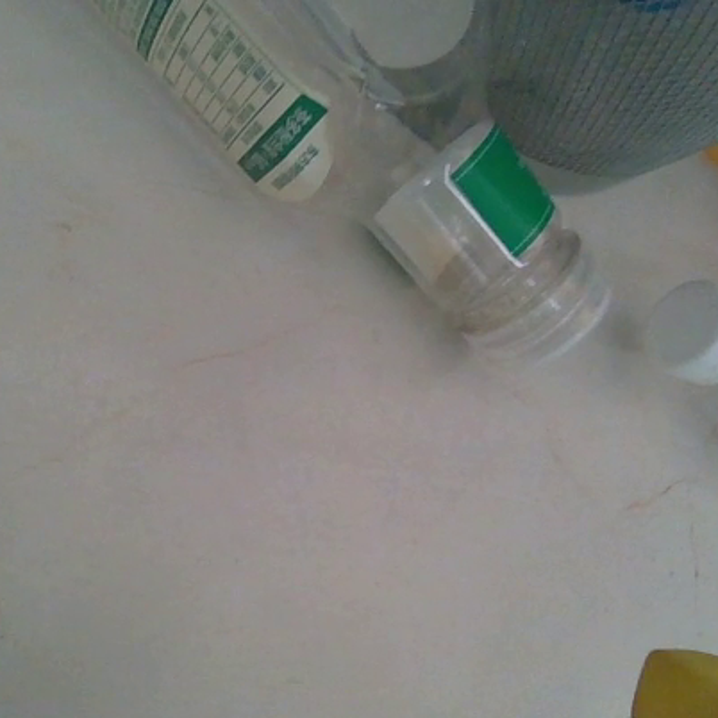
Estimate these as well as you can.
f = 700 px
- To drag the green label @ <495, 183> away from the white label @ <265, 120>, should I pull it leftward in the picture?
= no
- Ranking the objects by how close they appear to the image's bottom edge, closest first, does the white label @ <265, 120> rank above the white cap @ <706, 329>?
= no
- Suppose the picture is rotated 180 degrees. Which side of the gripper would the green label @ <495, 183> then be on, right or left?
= left
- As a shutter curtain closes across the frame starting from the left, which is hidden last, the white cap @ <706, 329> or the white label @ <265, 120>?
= the white cap
